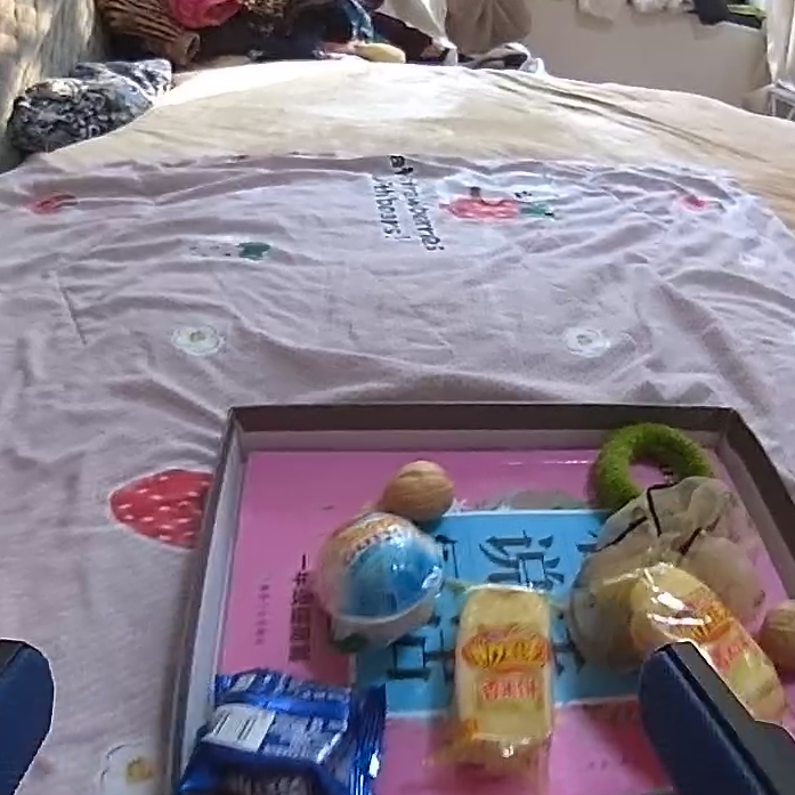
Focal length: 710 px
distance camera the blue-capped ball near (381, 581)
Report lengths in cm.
About 27.1 centimetres
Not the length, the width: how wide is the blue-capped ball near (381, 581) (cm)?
About 5.2 centimetres
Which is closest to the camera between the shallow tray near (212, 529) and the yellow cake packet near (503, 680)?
The yellow cake packet
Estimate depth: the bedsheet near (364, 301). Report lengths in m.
About 0.511 metres
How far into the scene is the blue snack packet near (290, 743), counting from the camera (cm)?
About 23.2 centimetres
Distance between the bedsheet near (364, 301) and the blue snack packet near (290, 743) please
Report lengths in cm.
About 35.0 centimetres
